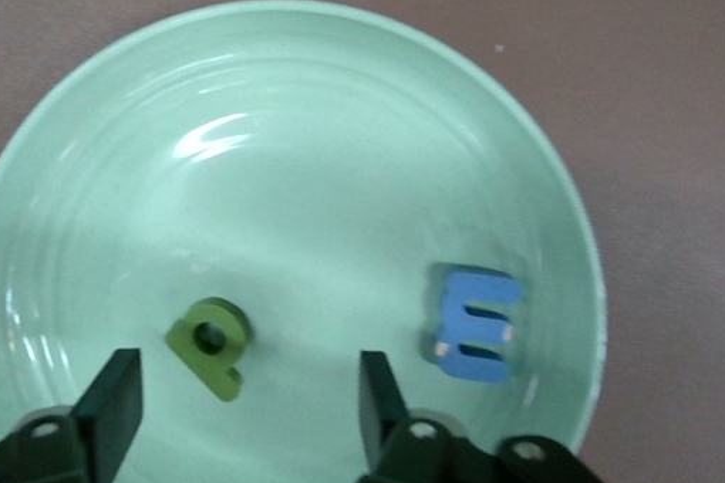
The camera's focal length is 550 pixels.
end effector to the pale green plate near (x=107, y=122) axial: 2.0 centimetres
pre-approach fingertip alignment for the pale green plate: 4.6 centimetres to the left, then 8.1 centimetres up
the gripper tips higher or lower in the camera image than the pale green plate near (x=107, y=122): lower
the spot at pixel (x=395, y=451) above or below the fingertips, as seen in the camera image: below
